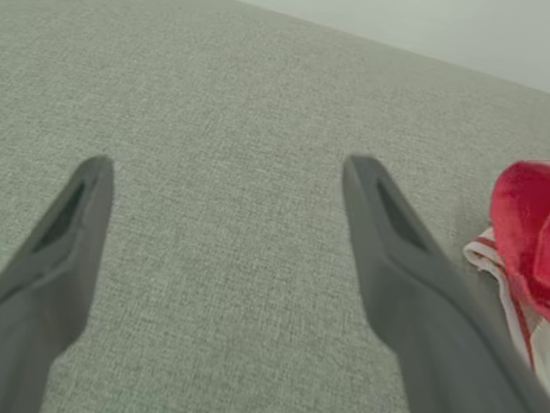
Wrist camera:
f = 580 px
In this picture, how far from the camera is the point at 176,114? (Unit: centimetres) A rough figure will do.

That's 29 centimetres.

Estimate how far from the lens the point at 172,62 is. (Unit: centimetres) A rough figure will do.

About 33 centimetres.

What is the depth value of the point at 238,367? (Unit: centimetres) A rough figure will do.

Maybe 20 centimetres.

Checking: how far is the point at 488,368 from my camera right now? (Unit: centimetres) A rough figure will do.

It's about 7 centimetres away.

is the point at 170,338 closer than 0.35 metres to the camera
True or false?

true

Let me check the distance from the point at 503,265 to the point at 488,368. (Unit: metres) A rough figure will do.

My estimate is 0.19 metres.

